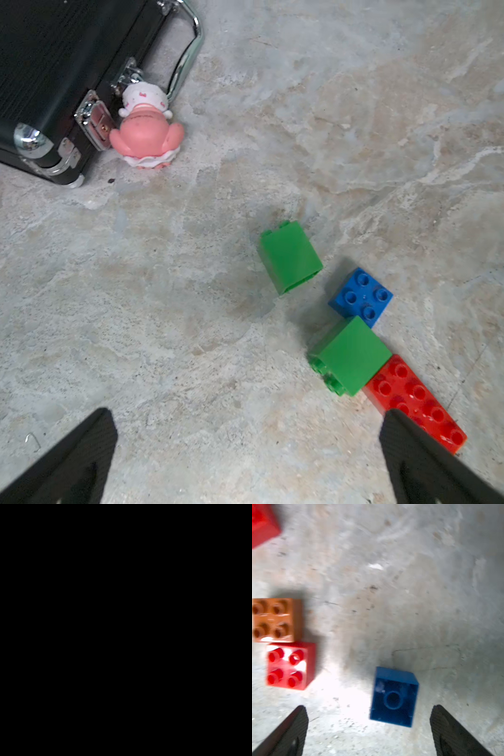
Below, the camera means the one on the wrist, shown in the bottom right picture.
Side offset from my fingertips to the upturned blue brick at x=394, y=697?
Right by 0.8 inches.
How far forward, along the gripper's axis, is the upturned blue brick at x=394, y=697 from the tips of the jaws?
Approx. 0.8 inches.
